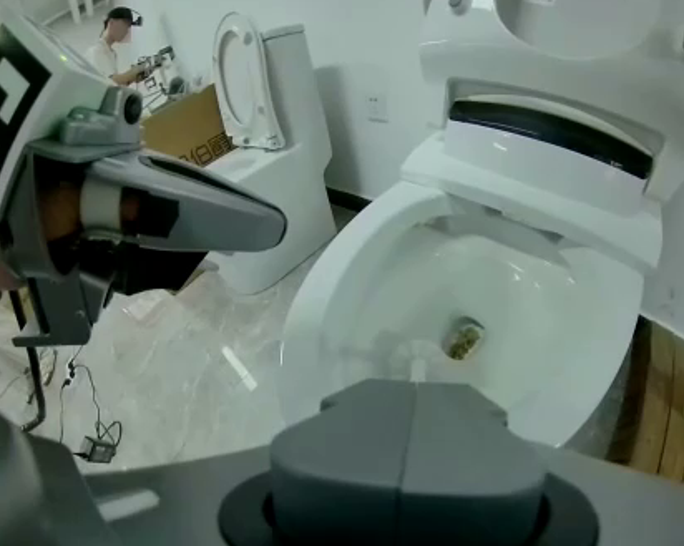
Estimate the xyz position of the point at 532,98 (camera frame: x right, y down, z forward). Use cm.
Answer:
(23.1, -24.7, 24.2)

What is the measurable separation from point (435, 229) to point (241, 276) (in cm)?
67.2

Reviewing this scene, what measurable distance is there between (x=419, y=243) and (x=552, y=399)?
324mm

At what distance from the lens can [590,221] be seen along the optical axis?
21.5cm

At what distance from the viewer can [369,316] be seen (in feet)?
1.245

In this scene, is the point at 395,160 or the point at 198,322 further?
the point at 198,322

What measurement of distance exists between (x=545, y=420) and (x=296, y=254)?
89.2 cm

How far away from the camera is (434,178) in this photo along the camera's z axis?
36.7 centimetres

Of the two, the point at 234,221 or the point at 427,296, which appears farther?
the point at 427,296

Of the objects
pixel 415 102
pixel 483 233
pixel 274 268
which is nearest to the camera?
pixel 483 233

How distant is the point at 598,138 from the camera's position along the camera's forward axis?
0.193 m

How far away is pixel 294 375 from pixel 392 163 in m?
0.742

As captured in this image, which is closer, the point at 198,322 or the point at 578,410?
the point at 578,410

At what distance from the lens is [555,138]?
22.9 centimetres

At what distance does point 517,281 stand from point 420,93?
1.724ft

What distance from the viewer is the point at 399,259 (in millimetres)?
409

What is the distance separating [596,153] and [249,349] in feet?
3.009

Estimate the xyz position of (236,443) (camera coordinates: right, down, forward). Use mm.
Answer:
(-305, 436, 582)

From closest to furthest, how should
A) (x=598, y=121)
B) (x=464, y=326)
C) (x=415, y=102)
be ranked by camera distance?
(x=598, y=121) → (x=464, y=326) → (x=415, y=102)

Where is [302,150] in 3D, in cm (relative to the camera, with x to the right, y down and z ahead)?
(-12.6, -36.5, 74.6)

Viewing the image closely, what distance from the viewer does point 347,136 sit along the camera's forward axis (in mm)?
850

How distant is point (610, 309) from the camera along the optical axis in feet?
0.566

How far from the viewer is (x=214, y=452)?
58.2 centimetres
